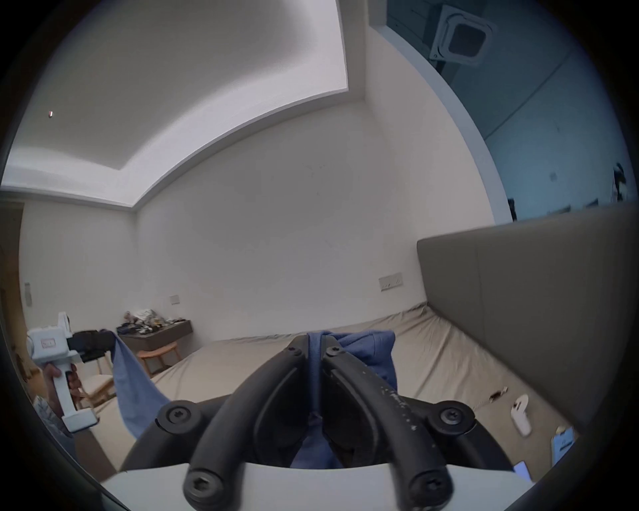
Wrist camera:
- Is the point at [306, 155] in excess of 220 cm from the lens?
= nope
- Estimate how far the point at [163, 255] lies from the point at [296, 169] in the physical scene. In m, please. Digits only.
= 1.795
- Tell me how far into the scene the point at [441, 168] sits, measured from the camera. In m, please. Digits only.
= 0.729
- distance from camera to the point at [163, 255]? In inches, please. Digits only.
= 67.7
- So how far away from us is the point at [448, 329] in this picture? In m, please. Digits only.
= 0.827
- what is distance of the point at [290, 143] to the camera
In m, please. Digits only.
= 1.465
